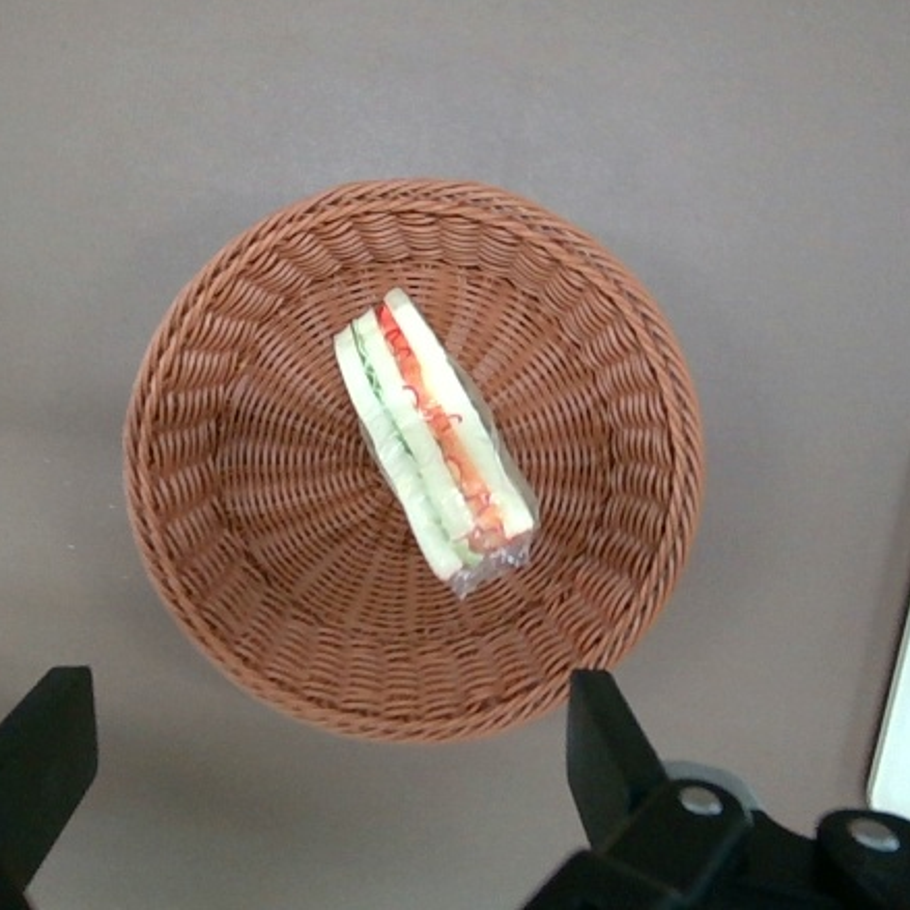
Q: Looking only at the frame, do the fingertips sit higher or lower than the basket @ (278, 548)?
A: lower
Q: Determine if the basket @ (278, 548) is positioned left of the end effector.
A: yes
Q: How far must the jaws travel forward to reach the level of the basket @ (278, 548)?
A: 29.0 cm
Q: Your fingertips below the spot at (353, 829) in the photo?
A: no
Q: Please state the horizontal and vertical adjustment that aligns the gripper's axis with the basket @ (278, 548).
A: left by 5.4 cm, down by 6.8 cm
